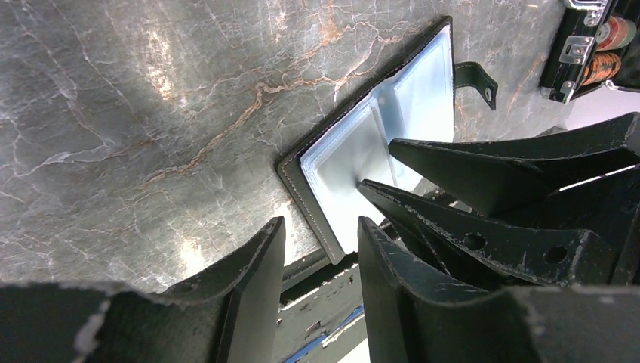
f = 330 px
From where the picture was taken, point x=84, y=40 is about 10 cm away.
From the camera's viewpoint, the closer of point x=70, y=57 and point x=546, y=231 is point x=70, y=57.
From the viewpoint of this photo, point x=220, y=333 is 5 cm away.
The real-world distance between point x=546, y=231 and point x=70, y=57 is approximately 17 cm.
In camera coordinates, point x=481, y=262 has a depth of 13 cm.
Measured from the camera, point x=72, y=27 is 9 cm away.
